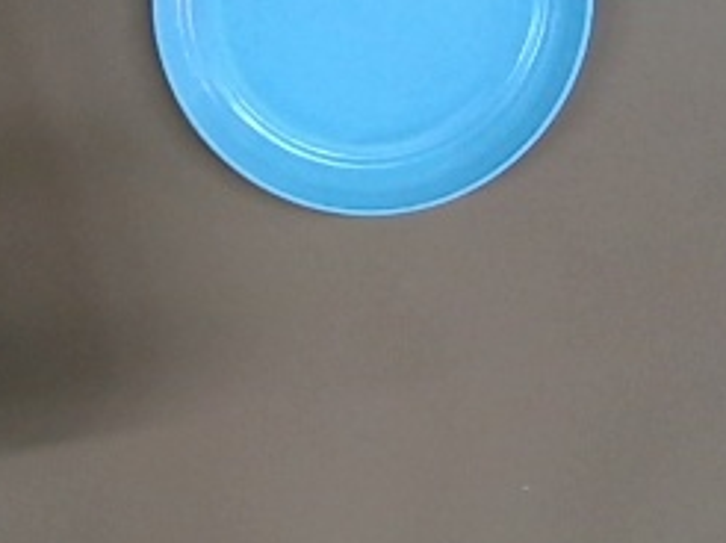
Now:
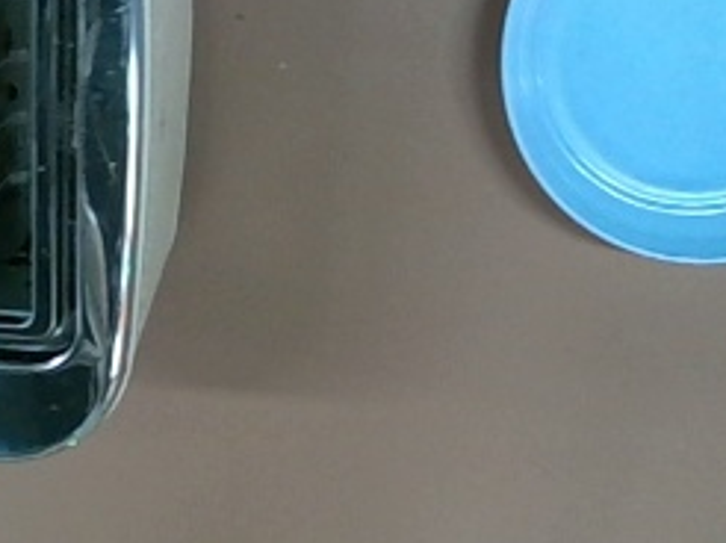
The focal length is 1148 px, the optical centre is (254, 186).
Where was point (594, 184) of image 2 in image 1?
[307, 160]
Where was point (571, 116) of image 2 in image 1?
[263, 103]
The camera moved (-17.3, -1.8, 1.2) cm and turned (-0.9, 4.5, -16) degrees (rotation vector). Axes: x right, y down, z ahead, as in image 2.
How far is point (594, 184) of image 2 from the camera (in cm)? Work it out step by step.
Same point in image 1: (307, 160)
Lens distortion: small
With the camera's turn undone = (307, 160) rotated by (0.9, -4.5, 16) degrees = (226, 145)
Shift in x = 226 - 594 = -368 px
Pixels from centre = 226 - 254 = -28 px
Depth = (focal length * move right - pixels from centre * move ahead) / shift = (1148 * (-17.3) - (-28) * 1.2) / (-368) = (-19860.4 - (-33.6)) / (-368) = -19826.8 / (-368) = 53.9 cm
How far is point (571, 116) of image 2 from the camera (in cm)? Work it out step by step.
Same point in image 1: (263, 103)
Lens distortion: small
With the camera's turn undone = (263, 103) rotated by (0.9, -4.5, 16) degrees = (199, 78)
Shift in x = 199 - 571 = -372 px
Pixels from centre = 199 - 254 = -55 px
Depth = (focal length * move right - pixels from centre * move ahead) / shift = (1148 * (-17.3) - (-55) * 1.2) / (-372) = (-19860.4 - (-66)) / (-372) = -19794.4 / (-372) = 53.2 cm
